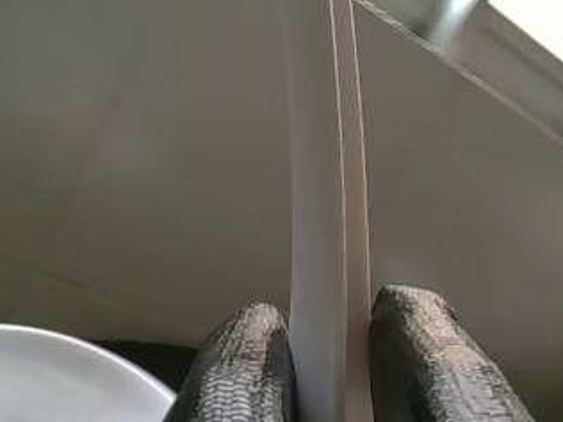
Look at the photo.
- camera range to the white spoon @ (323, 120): 0.092 m
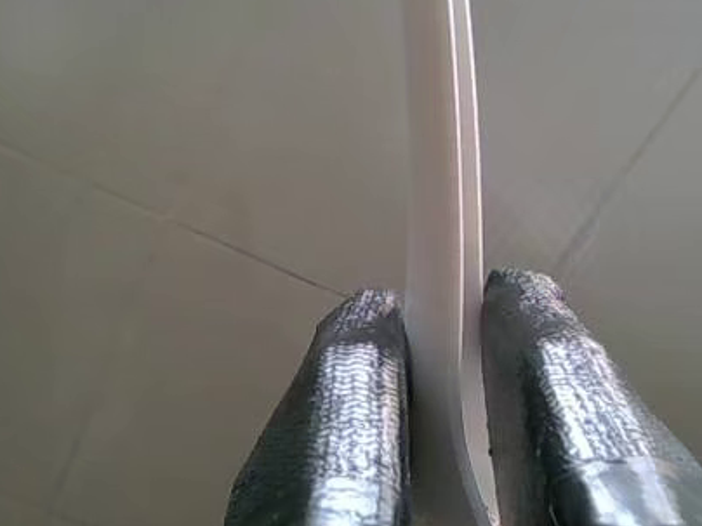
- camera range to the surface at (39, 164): 0.340 m
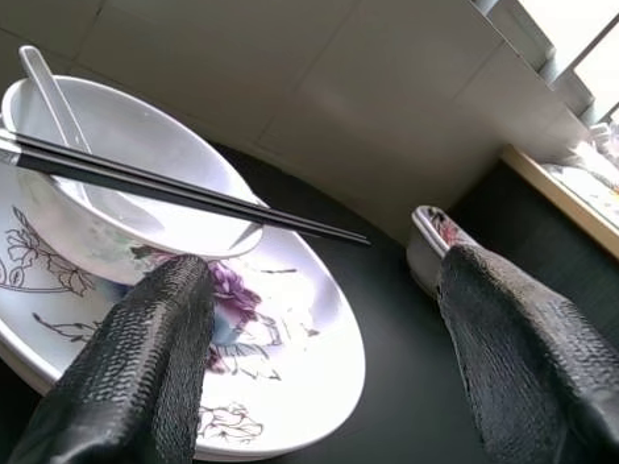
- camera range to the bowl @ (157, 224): 0.245 m
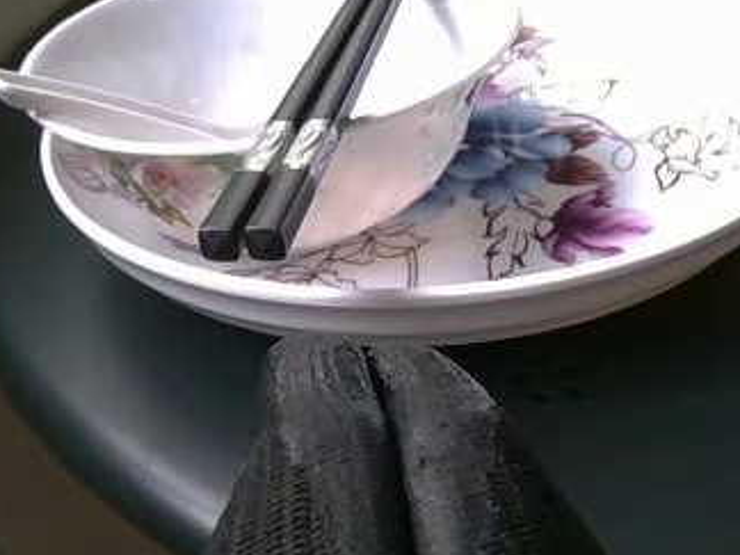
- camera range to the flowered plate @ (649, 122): 0.283 m
